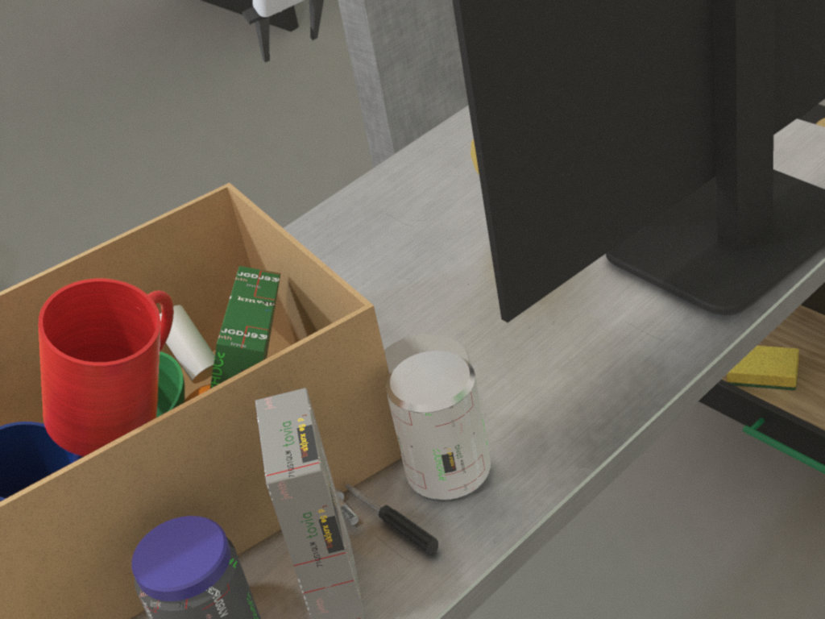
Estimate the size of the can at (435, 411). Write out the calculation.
Actual span: about 12.6 cm
Opposite edges: (425, 352), (451, 498)
Span in pixels = sqrt((451 - 425)^2 + (498 - 352)^2) = 148 px
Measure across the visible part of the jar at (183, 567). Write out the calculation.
Actual span: about 8.0 cm
Opposite edges: (132, 567), (242, 567)
Span in pixels = 242 - 132 = 110 px
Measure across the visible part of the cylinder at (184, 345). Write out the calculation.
Actual span: about 2.8 cm
Opposite edges: (174, 353), (200, 335)
Span in pixels = sqrt((200 - 174)^2 + (353 - 335)^2) = 32 px
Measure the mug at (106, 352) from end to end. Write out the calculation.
Actual span: about 12.9 cm
Opposite edges: (106, 279), (106, 444)
Span in pixels = 444 - 279 = 165 px
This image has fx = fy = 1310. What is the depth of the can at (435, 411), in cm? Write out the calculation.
Distance from the camera = focal length * actual span / span in pixels = 1310 * 12.6 / 148 = 111.5 cm
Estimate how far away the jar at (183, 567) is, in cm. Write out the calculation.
Distance from the camera = focal length * actual span / span in pixels = 1310 * 8.0 / 110 = 95.3 cm
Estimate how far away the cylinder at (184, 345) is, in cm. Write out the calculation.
Distance from the camera = focal length * actual span / span in pixels = 1310 * 2.8 / 32 = 114.6 cm
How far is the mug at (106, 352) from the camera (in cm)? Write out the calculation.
Distance from the camera = focal length * actual span / span in pixels = 1310 * 12.9 / 165 = 102.4 cm
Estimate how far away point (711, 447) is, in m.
2.221
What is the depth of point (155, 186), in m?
3.186
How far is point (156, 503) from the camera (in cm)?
102.4
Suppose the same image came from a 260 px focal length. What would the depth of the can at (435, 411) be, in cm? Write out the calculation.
Distance from the camera = focal length * actual span / span in pixels = 260 * 12.6 / 148 = 22.1 cm
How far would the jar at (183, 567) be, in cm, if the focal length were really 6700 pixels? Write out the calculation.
Distance from the camera = focal length * actual span / span in pixels = 6700 * 8.0 / 110 = 487.3 cm
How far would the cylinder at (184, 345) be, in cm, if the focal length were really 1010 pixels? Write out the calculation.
Distance from the camera = focal length * actual span / span in pixels = 1010 * 2.8 / 32 = 88.4 cm
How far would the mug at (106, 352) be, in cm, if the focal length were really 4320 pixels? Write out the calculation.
Distance from the camera = focal length * actual span / span in pixels = 4320 * 12.9 / 165 = 337.7 cm
